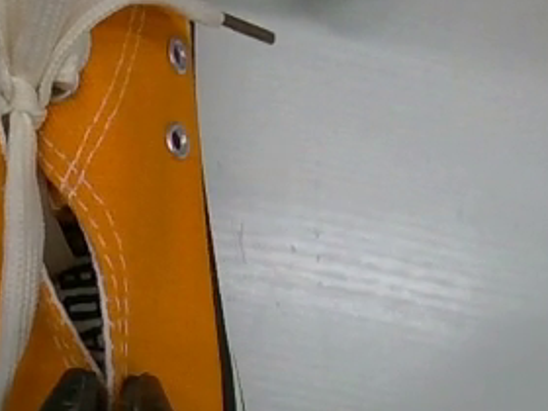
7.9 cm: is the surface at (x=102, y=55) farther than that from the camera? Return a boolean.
True
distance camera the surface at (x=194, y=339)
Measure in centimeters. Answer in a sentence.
The camera sees the surface at (x=194, y=339) at a depth of 14.8 cm.
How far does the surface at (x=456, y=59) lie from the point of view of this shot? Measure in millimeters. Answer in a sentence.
Measured from the camera, the surface at (x=456, y=59) is 323 mm away.
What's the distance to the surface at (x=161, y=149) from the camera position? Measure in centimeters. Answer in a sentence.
Seen from the camera, the surface at (x=161, y=149) lies at a depth of 15.0 cm.
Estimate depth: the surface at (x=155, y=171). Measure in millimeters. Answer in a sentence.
The surface at (x=155, y=171) lies at roughly 147 mm from the camera.
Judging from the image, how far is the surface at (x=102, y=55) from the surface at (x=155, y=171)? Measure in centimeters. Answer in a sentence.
Measured in 3D, the distance from the surface at (x=102, y=55) to the surface at (x=155, y=171) is 2.3 cm.
